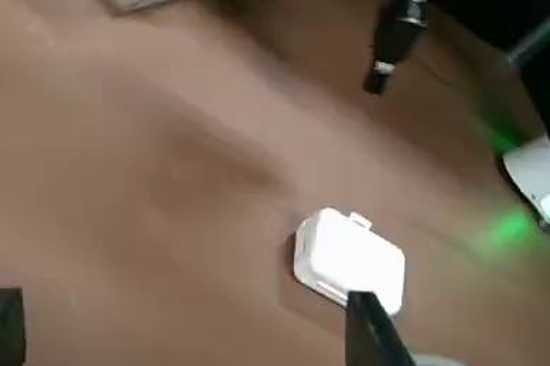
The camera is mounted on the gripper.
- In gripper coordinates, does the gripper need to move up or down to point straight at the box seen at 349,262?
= down
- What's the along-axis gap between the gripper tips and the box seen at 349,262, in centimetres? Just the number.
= 35.2
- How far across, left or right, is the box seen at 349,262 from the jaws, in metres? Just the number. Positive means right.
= +0.128
